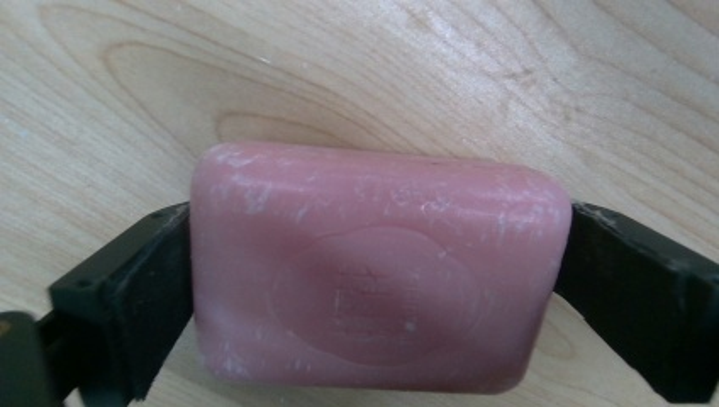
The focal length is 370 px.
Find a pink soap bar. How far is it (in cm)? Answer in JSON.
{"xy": [379, 256], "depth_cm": 6.6}
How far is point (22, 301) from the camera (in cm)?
10.6
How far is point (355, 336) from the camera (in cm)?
7.2
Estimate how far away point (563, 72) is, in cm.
9.0
